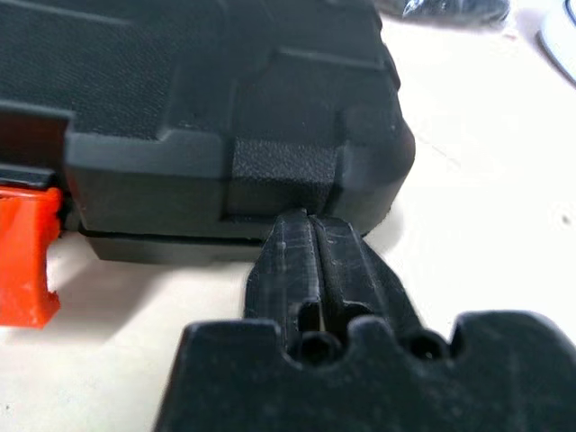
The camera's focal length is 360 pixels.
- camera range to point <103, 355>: 11.2 cm.
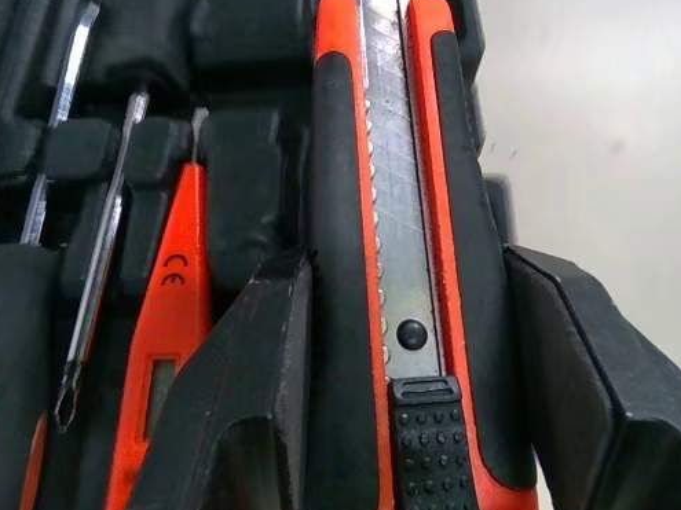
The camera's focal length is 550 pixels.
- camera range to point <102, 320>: 12.7 cm.
